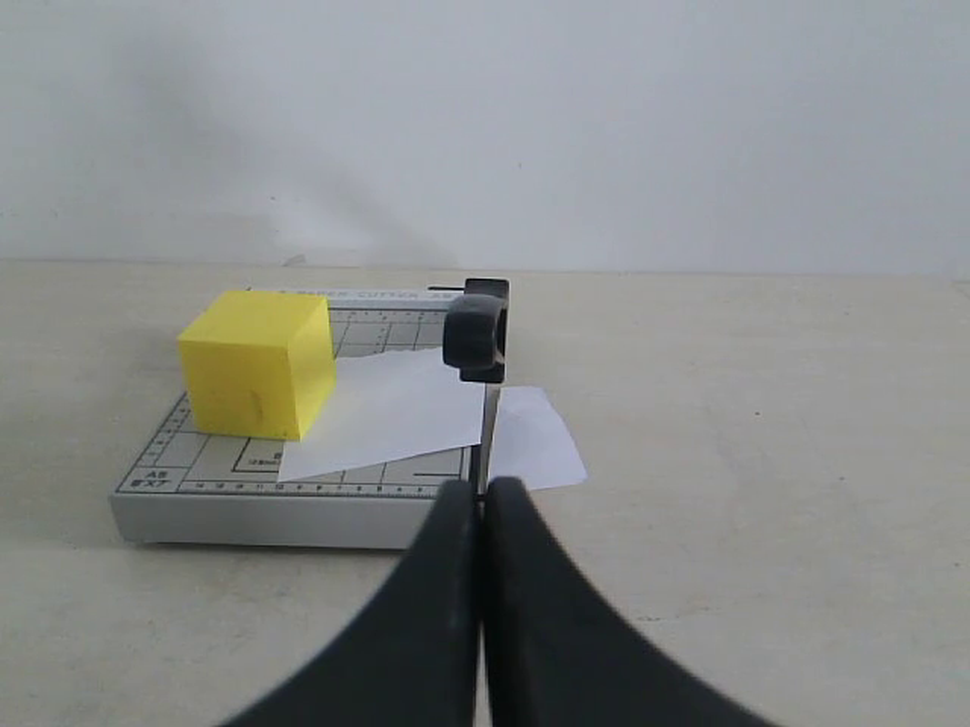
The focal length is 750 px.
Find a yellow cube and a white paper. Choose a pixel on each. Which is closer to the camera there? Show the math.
Yellow cube: pixel (258, 355), depth ≈ 38.7 cm
White paper: pixel (534, 447), depth ≈ 46.3 cm
Comparison: 38.7 < 46.3
Answer: yellow cube
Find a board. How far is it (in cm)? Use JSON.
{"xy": [193, 488], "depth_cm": 38.0}
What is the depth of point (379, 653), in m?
0.07
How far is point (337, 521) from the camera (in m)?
0.38
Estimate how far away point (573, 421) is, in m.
0.49
